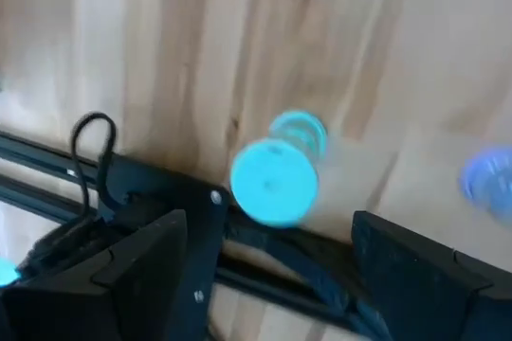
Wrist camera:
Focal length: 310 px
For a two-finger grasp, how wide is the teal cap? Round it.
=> About 4 centimetres, judging by the image.
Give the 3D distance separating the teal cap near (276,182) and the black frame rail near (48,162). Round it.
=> I'd say 26 centimetres.
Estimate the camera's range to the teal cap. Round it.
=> Maybe 15 centimetres.
